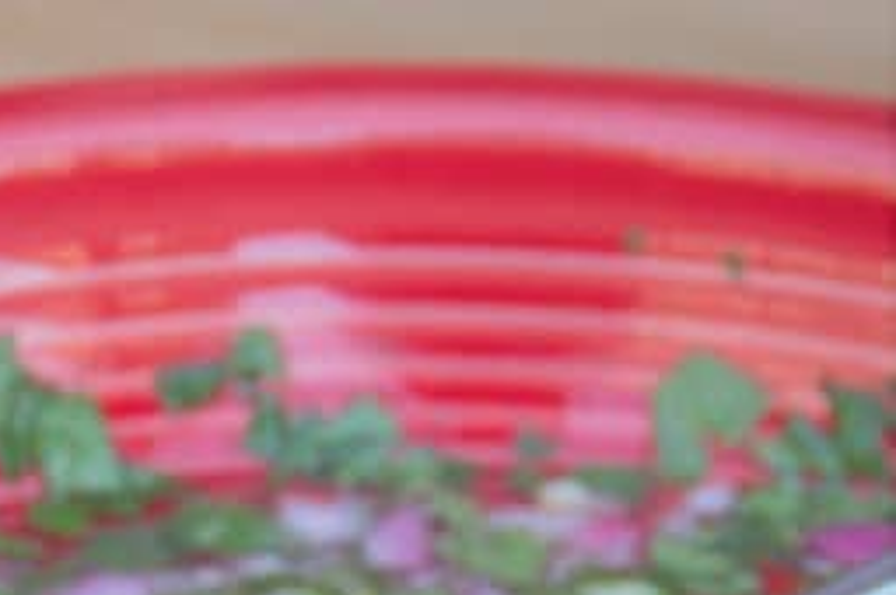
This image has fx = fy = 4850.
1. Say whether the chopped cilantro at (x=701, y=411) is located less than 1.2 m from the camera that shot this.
Yes.
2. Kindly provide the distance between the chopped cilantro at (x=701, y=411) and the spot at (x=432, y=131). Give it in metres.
About 0.042 m.
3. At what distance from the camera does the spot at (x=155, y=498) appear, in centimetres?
About 50.8 cm.
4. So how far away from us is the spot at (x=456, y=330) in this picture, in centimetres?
About 51.6 cm.
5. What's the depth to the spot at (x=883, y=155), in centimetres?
About 49.9 cm.
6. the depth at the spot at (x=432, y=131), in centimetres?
About 50.4 cm.
